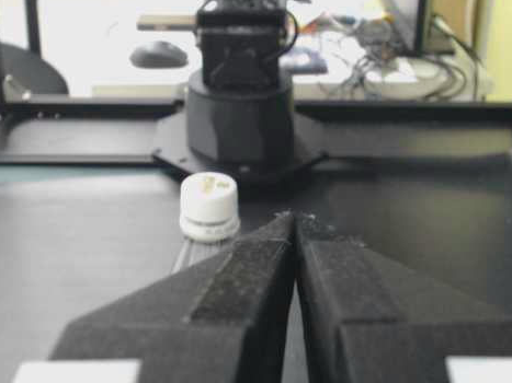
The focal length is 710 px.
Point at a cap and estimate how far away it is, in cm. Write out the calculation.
Pixel: (211, 205)
Edge pixels: (209, 172), (209, 243)
Apparent span = 243 - 172 = 71 px
True span ≈ 3.8 cm
Depth = focal length × true span / apparent span = 710 × 3.8 / 71 = 38.0 cm
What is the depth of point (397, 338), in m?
0.084
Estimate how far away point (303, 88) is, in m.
1.323
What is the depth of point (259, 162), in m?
0.853
